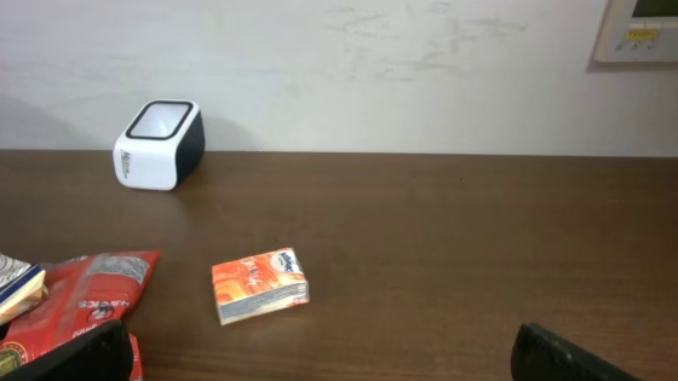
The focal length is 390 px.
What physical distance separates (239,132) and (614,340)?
52.6 cm

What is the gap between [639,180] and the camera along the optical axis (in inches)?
21.60

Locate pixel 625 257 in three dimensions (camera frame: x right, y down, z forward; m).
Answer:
(0.284, 0.066, 0.400)

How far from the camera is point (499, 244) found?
0.415m

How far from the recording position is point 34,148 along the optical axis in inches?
25.21

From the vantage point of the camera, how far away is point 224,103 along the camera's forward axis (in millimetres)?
596

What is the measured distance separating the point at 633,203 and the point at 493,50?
26.2cm

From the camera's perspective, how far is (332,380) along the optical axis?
26.9 centimetres

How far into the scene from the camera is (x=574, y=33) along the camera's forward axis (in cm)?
53.7

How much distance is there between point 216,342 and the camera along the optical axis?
0.295 meters

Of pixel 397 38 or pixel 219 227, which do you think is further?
pixel 397 38

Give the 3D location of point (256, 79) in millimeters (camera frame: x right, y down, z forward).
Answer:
(-123, -164, 577)

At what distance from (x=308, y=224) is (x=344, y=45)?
26.7 centimetres

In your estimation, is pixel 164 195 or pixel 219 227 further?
pixel 164 195

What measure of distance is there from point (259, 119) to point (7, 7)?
38.6 centimetres

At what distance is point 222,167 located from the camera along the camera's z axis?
57.6 cm

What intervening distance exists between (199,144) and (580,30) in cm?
54.4

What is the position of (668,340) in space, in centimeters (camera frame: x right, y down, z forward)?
(25.2, 11.5, 30.9)

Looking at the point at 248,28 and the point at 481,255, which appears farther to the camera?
the point at 248,28

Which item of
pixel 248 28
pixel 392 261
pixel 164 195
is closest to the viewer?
pixel 392 261

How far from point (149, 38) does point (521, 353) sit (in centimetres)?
61.4

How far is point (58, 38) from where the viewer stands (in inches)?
21.80

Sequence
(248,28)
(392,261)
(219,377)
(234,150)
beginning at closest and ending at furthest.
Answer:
1. (219,377)
2. (392,261)
3. (248,28)
4. (234,150)
